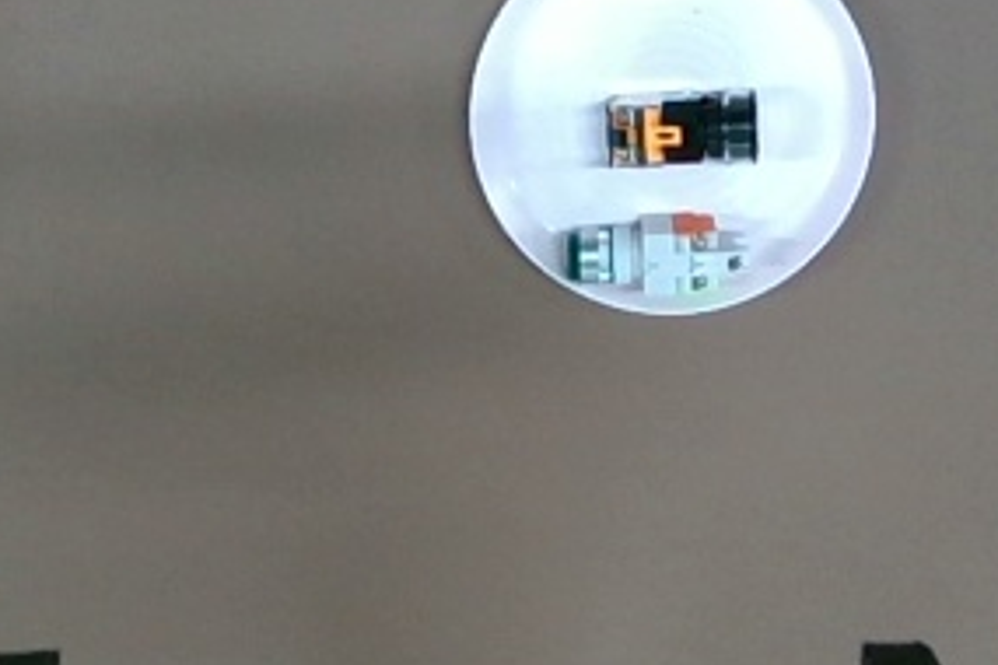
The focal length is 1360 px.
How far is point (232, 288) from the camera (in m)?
0.661
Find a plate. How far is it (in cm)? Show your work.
Location: (670, 1)
Opposite edges: (470, 115), (873, 115)
Size in pixels = 873 − 470 = 403 px
Actual size ≈ 18.5 cm
Depth = focal length × actual size ÷ size in pixels = 1360 × 18.5 ÷ 403 = 62.4 cm
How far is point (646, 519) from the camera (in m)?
0.680
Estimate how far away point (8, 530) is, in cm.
69.2
